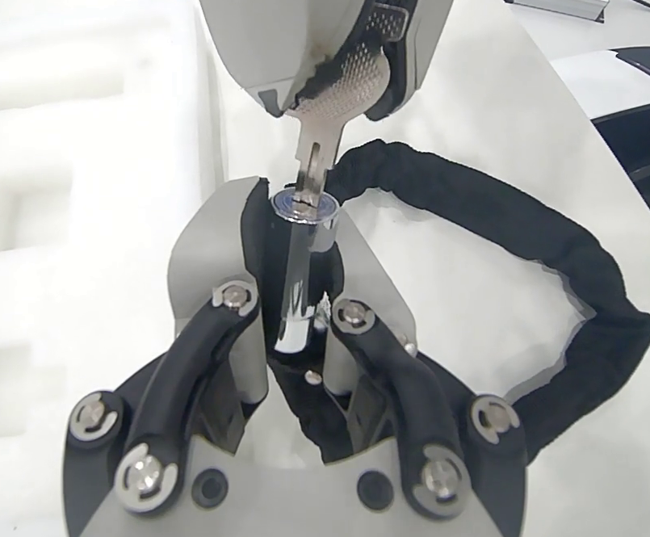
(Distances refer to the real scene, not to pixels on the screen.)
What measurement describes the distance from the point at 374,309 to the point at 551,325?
16.4 centimetres

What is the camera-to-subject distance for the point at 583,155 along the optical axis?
255mm

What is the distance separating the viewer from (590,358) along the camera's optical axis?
19.8 cm

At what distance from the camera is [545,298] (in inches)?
8.84

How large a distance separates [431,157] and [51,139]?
0.742 feet

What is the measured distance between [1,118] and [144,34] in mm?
104

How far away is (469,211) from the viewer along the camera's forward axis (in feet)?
0.729

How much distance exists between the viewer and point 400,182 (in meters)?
0.225

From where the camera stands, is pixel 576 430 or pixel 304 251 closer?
pixel 304 251

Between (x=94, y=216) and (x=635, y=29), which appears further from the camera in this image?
(x=635, y=29)

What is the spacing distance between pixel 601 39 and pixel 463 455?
139.1 centimetres

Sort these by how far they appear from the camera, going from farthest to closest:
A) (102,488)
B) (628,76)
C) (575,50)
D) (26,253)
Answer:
(575,50) > (628,76) > (26,253) > (102,488)

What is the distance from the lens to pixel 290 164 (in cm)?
24.6

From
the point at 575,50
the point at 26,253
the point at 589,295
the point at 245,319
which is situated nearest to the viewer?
the point at 245,319

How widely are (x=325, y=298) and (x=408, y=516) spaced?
2.45 inches

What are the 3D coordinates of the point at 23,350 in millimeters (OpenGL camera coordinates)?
(-142, -39, -173)

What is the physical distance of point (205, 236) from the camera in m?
0.106

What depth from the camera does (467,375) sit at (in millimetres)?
211

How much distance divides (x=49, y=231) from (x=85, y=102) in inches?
3.28

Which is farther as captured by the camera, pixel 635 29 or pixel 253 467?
pixel 635 29

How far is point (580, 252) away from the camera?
0.699 ft

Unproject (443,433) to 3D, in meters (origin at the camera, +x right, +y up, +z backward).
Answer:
(0.021, -0.028, -0.072)

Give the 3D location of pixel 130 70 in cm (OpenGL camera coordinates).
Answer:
(-12.3, 12.5, -22.1)
